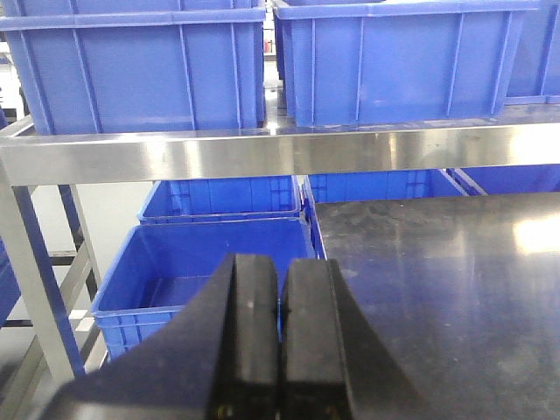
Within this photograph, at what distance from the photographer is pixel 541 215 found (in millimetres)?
556

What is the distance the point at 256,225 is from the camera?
1.065 meters

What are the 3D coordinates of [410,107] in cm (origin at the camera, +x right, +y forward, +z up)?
(20.6, 63.2, 12.1)

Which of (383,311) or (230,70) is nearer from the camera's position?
(383,311)

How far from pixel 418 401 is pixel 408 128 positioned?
0.561 meters

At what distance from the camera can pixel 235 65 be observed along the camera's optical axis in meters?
0.578

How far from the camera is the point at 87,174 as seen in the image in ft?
1.929

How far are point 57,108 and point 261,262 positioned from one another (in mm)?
582

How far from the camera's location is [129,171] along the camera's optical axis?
589 millimetres

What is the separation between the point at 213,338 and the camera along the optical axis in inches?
2.99

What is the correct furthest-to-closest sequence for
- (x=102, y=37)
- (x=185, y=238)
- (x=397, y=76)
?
(x=185, y=238) > (x=397, y=76) > (x=102, y=37)

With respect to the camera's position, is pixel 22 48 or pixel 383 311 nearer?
pixel 383 311

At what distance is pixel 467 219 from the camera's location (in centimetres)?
55.7

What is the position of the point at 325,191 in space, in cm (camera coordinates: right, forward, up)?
(16.8, 128.4, -0.3)

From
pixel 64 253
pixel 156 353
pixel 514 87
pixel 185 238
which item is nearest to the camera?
pixel 156 353

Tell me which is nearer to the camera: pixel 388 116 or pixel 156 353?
pixel 156 353

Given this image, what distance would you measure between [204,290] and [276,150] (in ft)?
1.616

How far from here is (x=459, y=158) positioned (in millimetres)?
593

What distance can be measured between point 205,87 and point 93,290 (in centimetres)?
109.6

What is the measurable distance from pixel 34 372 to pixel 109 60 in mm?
955

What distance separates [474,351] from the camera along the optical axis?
363 mm

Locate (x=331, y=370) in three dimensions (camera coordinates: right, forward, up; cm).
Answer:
(1.1, 7.4, -3.1)

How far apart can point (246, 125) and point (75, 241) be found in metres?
0.972
